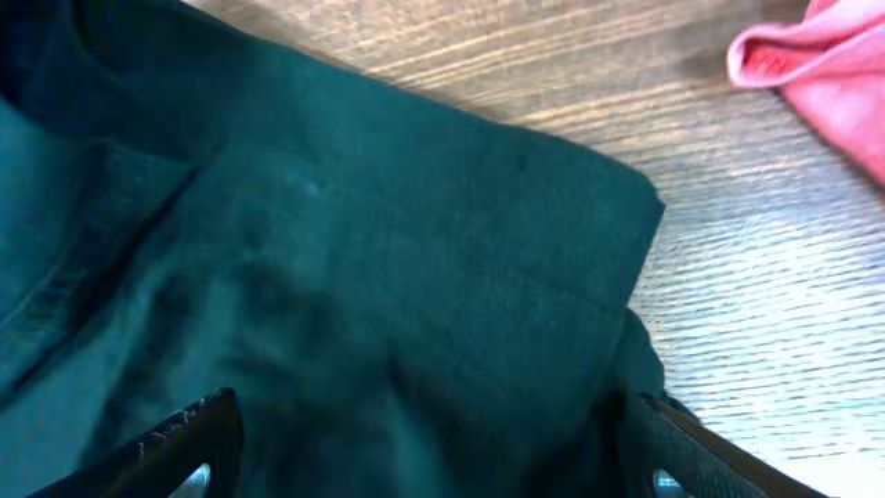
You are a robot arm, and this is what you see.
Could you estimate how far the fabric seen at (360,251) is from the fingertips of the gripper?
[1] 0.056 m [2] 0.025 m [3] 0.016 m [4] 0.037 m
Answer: 1
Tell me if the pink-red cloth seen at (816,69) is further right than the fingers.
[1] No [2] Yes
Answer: 2
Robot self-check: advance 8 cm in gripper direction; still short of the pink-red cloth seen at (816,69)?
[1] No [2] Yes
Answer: 1
